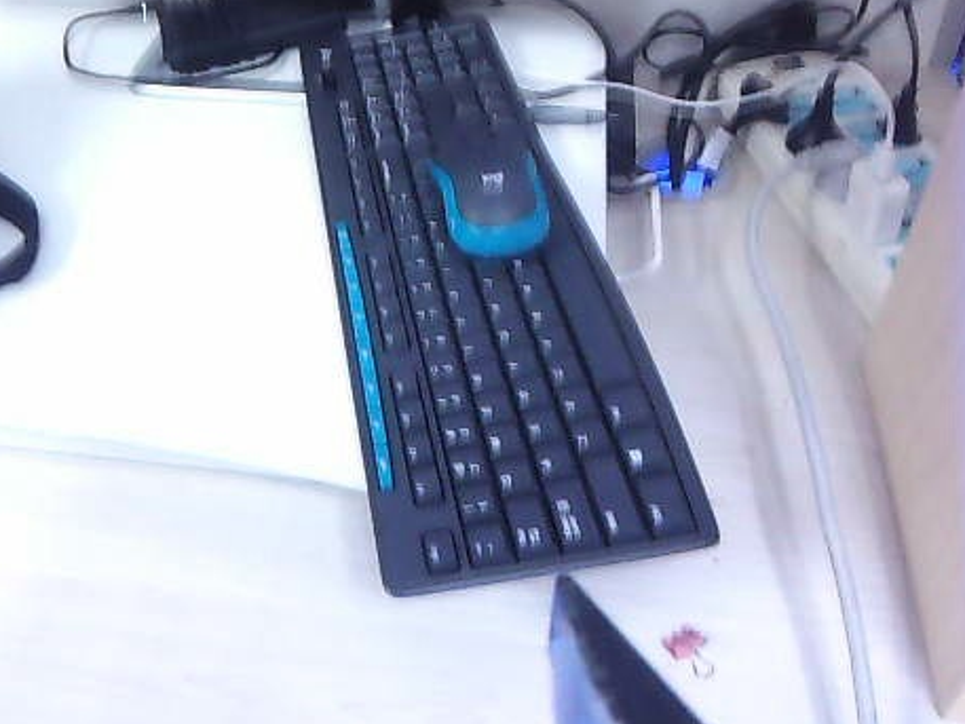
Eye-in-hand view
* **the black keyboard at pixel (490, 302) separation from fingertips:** 16 in
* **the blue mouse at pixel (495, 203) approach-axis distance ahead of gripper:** 15 in
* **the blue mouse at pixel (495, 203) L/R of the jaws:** right
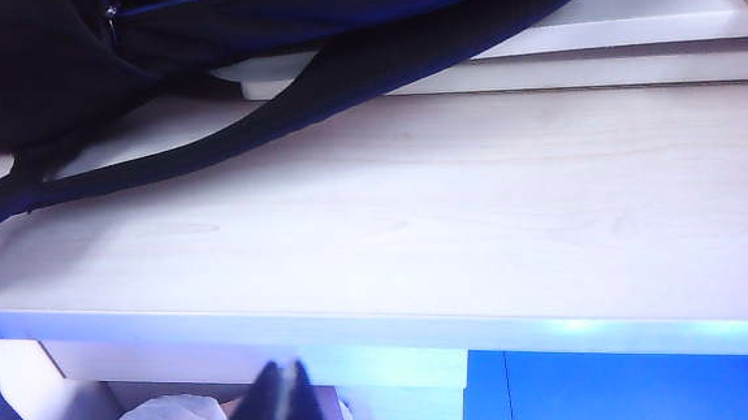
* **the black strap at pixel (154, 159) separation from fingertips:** 9 in
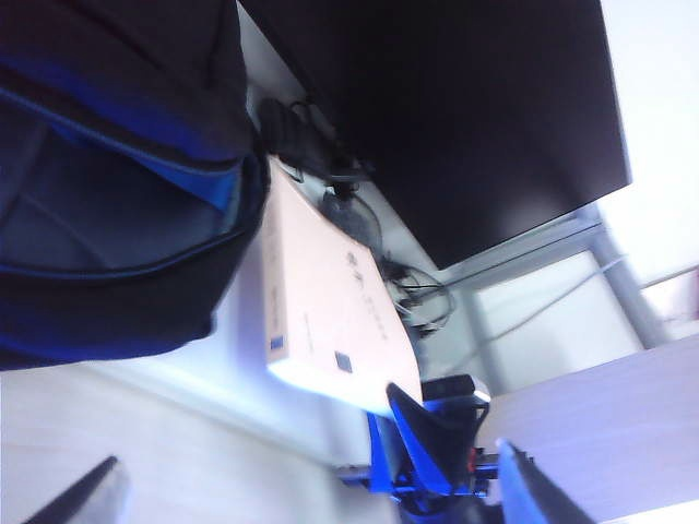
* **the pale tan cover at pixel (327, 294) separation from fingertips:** 12 in
